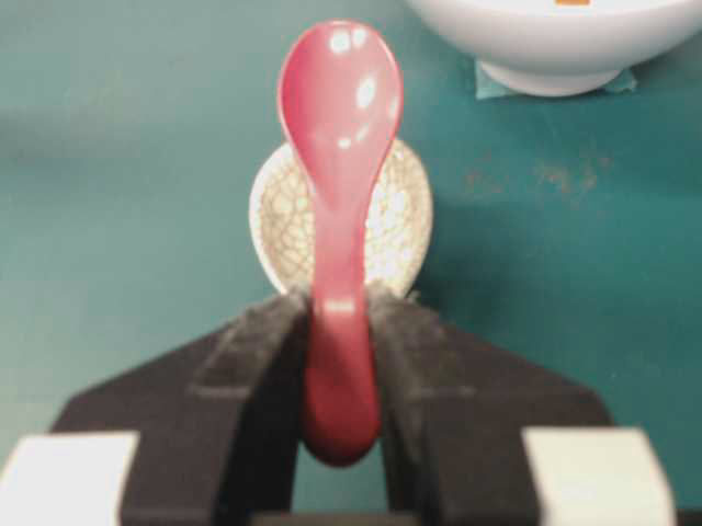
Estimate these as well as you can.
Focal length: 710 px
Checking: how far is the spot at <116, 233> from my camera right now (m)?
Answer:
It's 0.299 m away.
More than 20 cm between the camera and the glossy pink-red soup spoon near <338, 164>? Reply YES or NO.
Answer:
NO.
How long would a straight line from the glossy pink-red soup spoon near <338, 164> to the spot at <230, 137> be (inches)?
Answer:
Somewhere around 6.6 in.
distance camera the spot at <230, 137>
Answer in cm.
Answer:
Looks like 32.6 cm.
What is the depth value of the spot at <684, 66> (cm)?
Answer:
It's roughly 31.9 cm from the lens.
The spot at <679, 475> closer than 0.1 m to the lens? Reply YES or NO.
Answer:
NO.
